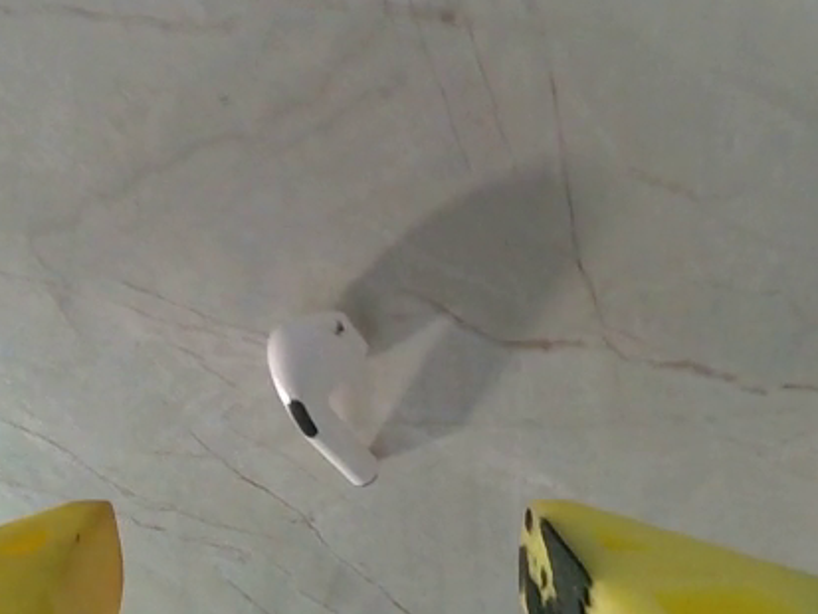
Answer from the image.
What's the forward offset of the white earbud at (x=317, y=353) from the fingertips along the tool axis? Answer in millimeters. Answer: 41 mm
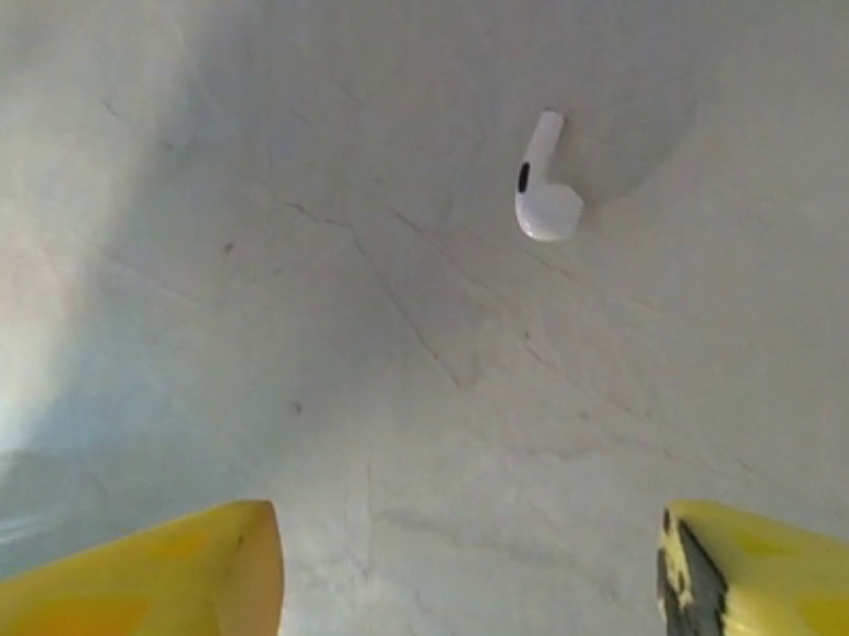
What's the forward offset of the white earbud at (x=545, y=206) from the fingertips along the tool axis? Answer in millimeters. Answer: 118 mm
